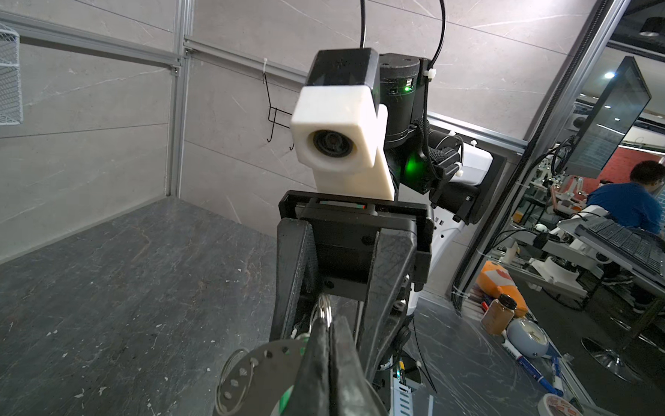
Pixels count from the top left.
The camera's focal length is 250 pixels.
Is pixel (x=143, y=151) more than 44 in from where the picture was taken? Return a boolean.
false
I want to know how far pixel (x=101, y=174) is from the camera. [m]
Maybe 0.652 m.
